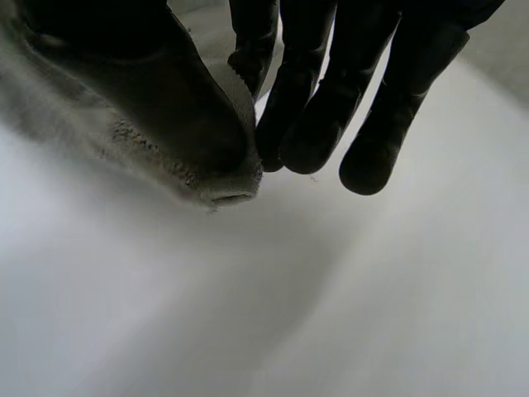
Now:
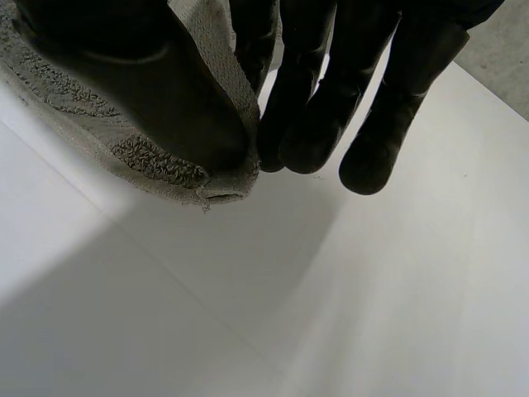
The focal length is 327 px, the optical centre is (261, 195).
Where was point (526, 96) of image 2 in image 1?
out of view
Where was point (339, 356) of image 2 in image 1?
[348, 333]
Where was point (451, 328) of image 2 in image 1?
[446, 334]
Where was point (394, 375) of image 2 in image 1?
[389, 355]
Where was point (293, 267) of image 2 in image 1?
[324, 268]
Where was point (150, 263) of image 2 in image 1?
[231, 252]
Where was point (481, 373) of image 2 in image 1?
[466, 372]
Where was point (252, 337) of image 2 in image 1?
[290, 308]
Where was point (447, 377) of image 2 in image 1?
[434, 367]
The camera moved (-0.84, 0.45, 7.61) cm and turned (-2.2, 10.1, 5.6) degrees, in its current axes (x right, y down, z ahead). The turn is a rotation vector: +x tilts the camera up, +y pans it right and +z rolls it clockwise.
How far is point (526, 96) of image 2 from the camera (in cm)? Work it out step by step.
Match in image 1: out of view, so can't triangulate
Depth by eye ≈ 47.8 cm
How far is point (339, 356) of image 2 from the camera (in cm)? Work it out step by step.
Match in image 1: (348, 333)
Lens distortion: small
Without the rotation = (348, 333) rotated by (2.2, -10.1, -5.6) degrees = (299, 308)
Disparity in y = 308 − 356 = -48 px
Pixels from centre = 308 − 195 = 113 px
Depth = (focal length × move down − pixels from centre × move ahead) ÷ disparity = (327 × 0.45 − 113 × 7.61) ÷ (-48) = (147.15 − 859.93) ÷ (-48) = -712.78 ÷ (-48) = 14.8 cm
